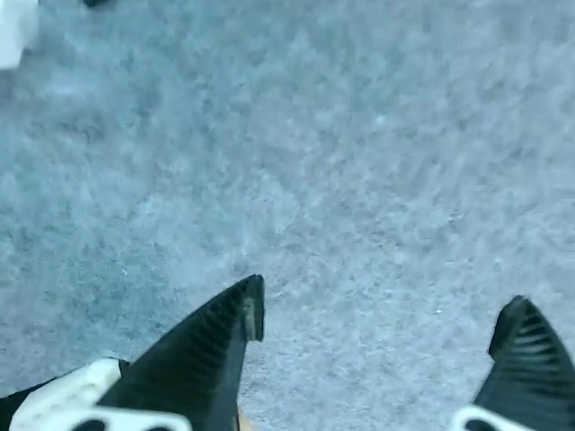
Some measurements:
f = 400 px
[request] If I'm looking through this camera, how far away is the point at (289, 353) in millimetres? Format: JSON
[reply] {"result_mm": 194}
[request] If I'm looking through this camera, how far away is the point at (154, 355) in millimetres? Format: JSON
[reply] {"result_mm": 90}
[request] If I'm looking through this camera, how far away is the point at (505, 28) in millimetres? Format: JSON
[reply] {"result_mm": 146}
[request] If I'm looking through this camera, how far away is the point at (477, 64) in millimetres? Format: JSON
[reply] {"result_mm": 150}
[request] If I'm looking through this camera, how far away is the point at (291, 69) in millimetres? Format: JSON
[reply] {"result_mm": 148}
[request] If I'm looking through this camera, how far away is the point at (550, 397) in millimetres? Format: JSON
[reply] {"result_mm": 79}
[request] Looking at this photo, what's the depth of the point at (216, 122) in millimetres? Format: JSON
[reply] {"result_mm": 154}
[request] What is the distance between the point at (154, 355) and the point at (550, 397), measured point to point in millimetres? Format: JSON
[reply] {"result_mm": 82}
